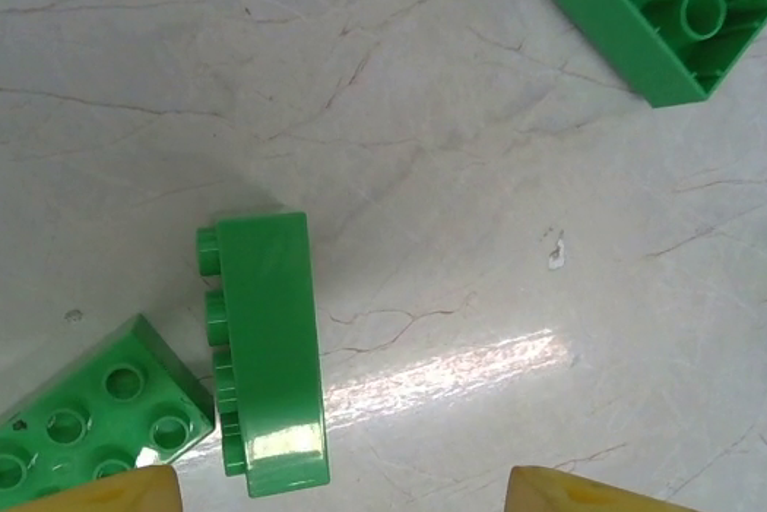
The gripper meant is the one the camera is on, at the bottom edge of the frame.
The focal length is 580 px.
Operator: Estimate the distance between the camera and the long green lego at pixel <263, 351>. A rough figure will do. Don't use digits.
Robot: Thirteen centimetres.
Operator: How far do I shift left or right to line up with the flat green lego at pixel <63, 432>? A rough figure will do. Don't use digits.
Robot: Left six centimetres.
Operator: tcp to the flat green lego at pixel <63, 432> along the approach axis, how far
A rough figure will do. Don't use digits.
Robot: Three centimetres.
